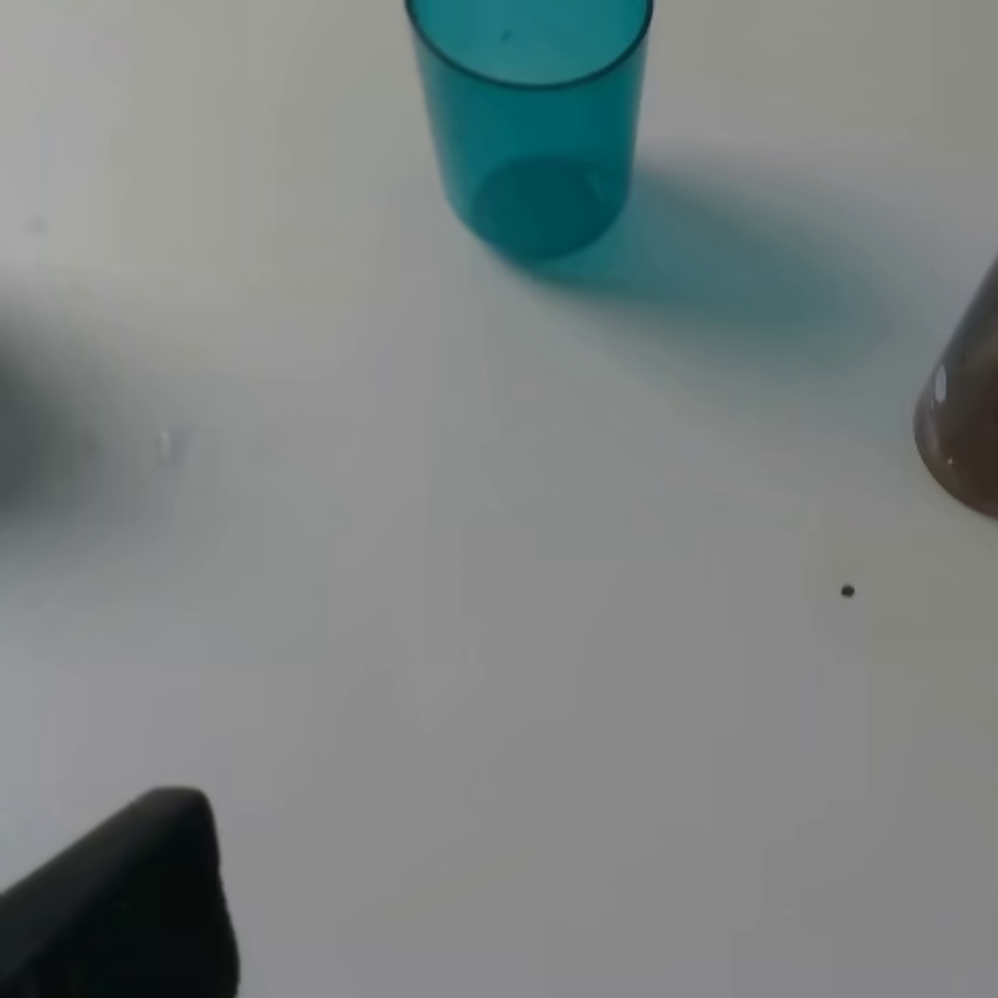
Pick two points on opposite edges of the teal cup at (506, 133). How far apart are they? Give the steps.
Actual size ≈ 6.3 cm
Edges: (433, 133), (635, 133)
Size in the image = 635 - 433 = 202 px
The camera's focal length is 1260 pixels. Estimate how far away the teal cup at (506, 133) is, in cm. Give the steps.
Depth = focal length · actual size / size in the image = 1260 · 6.3 / 202 = 39.3 cm
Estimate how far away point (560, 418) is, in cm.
42.3
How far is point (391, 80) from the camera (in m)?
0.466
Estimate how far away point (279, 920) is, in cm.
35.5
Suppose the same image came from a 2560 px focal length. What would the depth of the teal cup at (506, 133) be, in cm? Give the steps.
Depth = focal length · actual size / size in the image = 2560 · 6.3 / 202 = 79.8 cm
